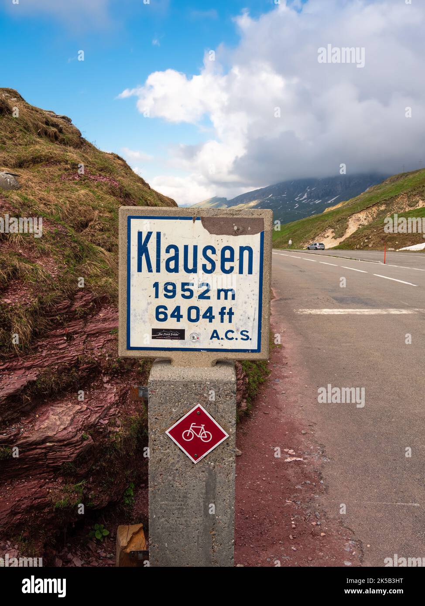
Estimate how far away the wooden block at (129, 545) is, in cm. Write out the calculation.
Opposite edges: (133, 524), (133, 567)
Physical size: about 33.4 cm
Size in the image = 567 - 524 = 43 px
Focal length: about 410 px
Distance = focal length * physical size / size in the image = 410 * 33.4 / 43 = 318.5 cm
